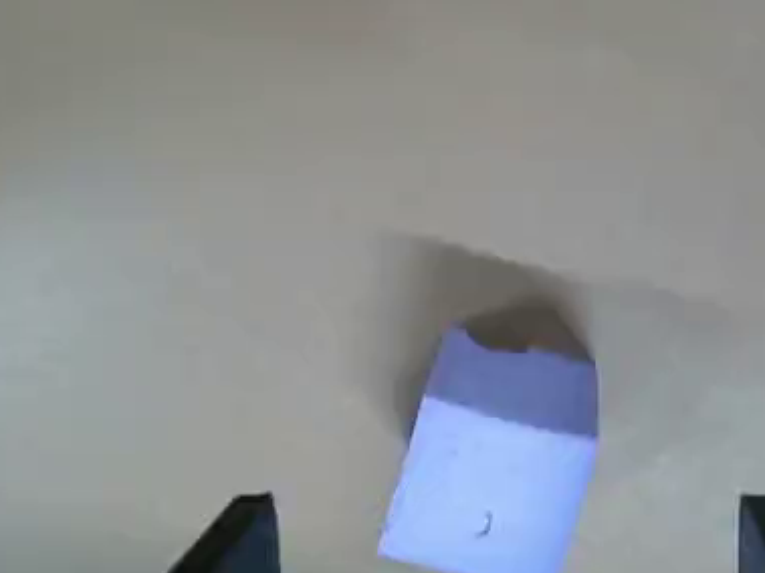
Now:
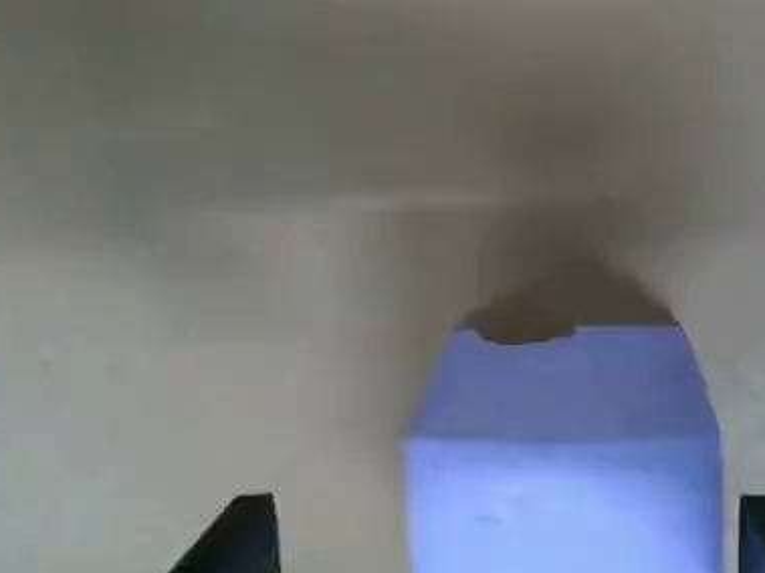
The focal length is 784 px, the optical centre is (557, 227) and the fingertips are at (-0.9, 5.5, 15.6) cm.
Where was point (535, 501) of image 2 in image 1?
[483, 456]
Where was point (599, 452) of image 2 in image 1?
[527, 430]
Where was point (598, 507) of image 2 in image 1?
[514, 468]
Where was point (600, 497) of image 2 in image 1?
[520, 456]
